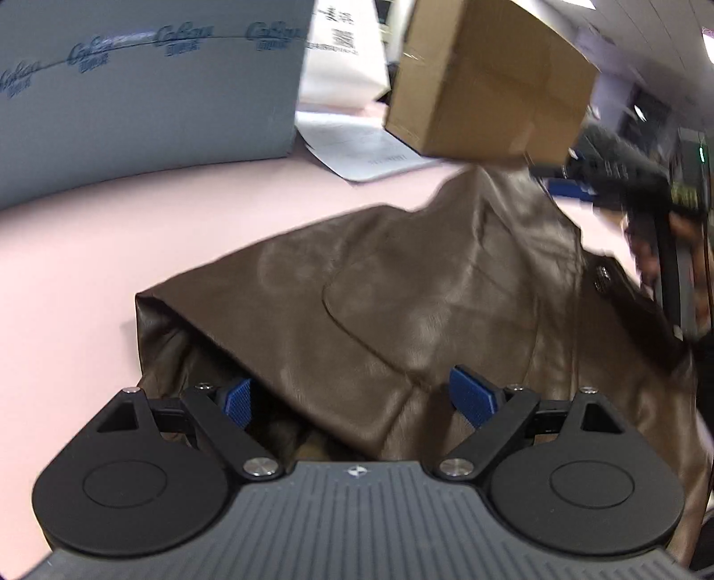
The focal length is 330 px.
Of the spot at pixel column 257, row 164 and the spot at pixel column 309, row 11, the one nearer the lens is the spot at pixel column 309, row 11.
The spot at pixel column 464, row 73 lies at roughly 36.8 cm from the camera.
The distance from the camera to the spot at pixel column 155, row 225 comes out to 22.8 cm.
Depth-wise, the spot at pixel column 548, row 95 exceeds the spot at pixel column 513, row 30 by 11.1 cm.
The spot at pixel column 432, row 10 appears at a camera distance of 34.5 cm.
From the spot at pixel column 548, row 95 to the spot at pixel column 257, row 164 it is 50.1 cm.
